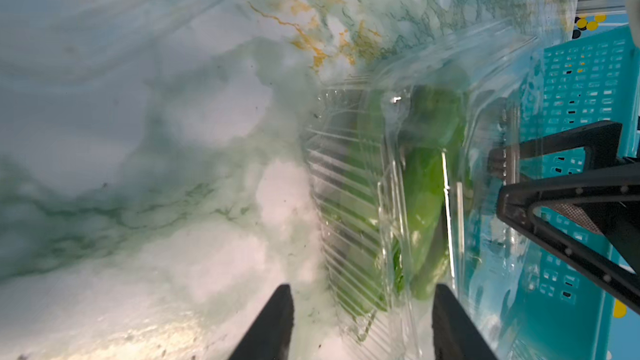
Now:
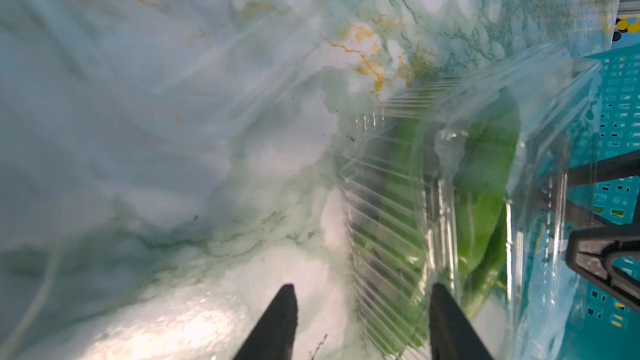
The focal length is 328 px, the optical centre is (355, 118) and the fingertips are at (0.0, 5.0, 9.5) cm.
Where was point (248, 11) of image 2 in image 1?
out of view
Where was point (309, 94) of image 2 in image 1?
[238, 64]
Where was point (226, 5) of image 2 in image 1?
out of view
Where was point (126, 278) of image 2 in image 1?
[20, 246]
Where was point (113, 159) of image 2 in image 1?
out of view
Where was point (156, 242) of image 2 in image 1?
[56, 209]
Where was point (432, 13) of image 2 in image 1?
out of view
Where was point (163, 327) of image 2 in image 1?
[68, 300]
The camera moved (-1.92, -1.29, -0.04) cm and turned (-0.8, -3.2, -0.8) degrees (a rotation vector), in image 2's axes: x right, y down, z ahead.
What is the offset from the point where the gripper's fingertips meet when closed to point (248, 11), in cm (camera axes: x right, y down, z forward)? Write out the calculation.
Match in image 1: out of view, so can't triangulate
Depth by eye ≈ 10.5 cm
Right of the camera ≈ -3.5 cm
Down from the camera ≈ -3.2 cm
From the fingertips = (right, down, depth) − fingertips = (-3.5, -3.2, 10.5) − (0.0, 5.0, 9.5) = (-3.5, -8.2, 1.0) cm
If I closed now, would that point be between the fingertips? no
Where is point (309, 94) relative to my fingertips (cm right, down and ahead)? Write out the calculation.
Match in image 1: (238, 64)
Lens distortion: small
With the camera's turn undone = (238, 64) rotated by (0.8, 3.2, 0.8) degrees = (259, 59)
Shift in x = 259 − 309 = -50 px
Pixels from centre = 259 − 355 = -96 px
Depth = (focal length × move right − pixels from centre × move ahead) ÷ shift = (328 × (-1.92) − (-96) × (-0.04)) ÷ (-50) = (-629.76 − 3.84) ÷ (-50) = -633.6 ÷ (-50) = 12.7 cm
Right of the camera = (x − centre x) × depth ÷ focal length = (309 − 355) × 12.7 ÷ 328 = -1.8 cm
Down from the camera = (y − centre y) × depth ÷ focal length = (94 − 118) × 12.7 ÷ 328 = -0.9 cm
From the fingertips = (right, down, depth) − fingertips = (-1.8, -0.9, 12.7) − (0.0, 5.0, 9.5) = (-1.8, -5.9, 3.2) cm
If I closed now, would that point be between the fingertips? no
